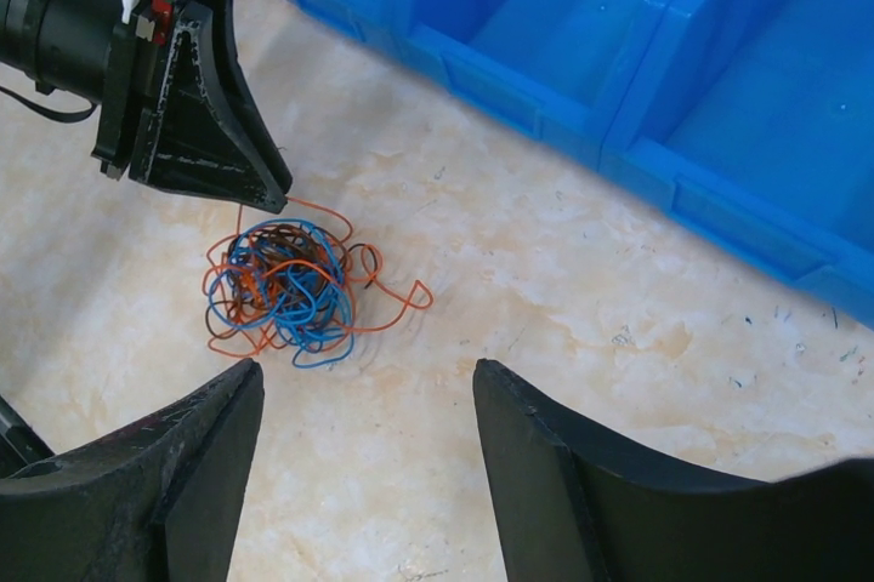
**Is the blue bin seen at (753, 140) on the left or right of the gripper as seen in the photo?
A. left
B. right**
B

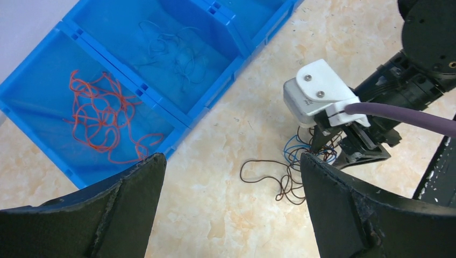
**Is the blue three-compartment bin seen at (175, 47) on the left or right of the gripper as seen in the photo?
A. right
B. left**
B

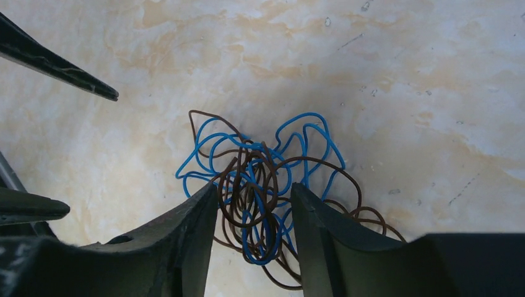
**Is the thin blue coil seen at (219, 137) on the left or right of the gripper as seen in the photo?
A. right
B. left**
B

